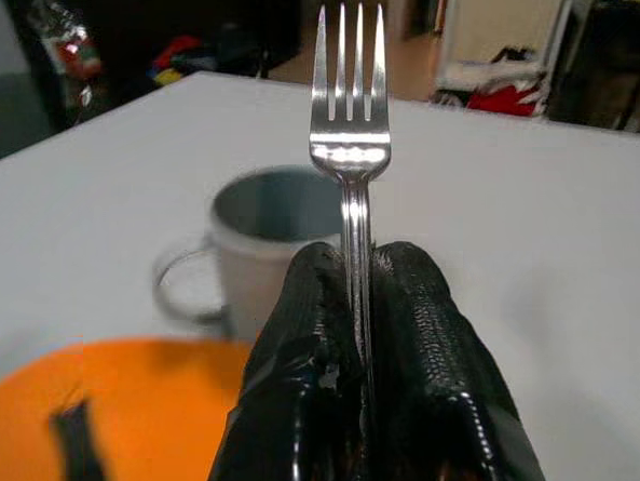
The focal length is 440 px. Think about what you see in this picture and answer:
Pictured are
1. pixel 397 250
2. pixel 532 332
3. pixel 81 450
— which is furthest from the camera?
pixel 532 332

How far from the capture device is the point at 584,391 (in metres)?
0.249

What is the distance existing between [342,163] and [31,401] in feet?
0.680

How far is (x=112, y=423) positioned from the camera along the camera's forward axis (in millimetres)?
220

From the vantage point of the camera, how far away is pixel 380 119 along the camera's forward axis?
12.2 cm

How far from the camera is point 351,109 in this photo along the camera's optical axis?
0.123 metres

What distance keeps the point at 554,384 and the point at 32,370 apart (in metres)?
0.284

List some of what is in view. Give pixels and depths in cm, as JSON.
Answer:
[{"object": "silver fork", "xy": [350, 135], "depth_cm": 11.9}]

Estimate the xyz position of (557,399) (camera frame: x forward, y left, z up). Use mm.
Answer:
(245, -132, -88)

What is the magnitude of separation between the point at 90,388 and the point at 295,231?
5.55 inches

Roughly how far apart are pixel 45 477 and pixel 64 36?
4.902 feet

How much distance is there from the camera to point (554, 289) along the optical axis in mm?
315

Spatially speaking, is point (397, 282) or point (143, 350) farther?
point (143, 350)

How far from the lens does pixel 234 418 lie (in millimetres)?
63

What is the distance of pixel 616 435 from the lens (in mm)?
229

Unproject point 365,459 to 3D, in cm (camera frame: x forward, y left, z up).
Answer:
(7.2, -0.7, -3.5)

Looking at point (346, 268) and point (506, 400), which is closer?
point (506, 400)

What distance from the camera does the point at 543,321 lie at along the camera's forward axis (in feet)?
0.953
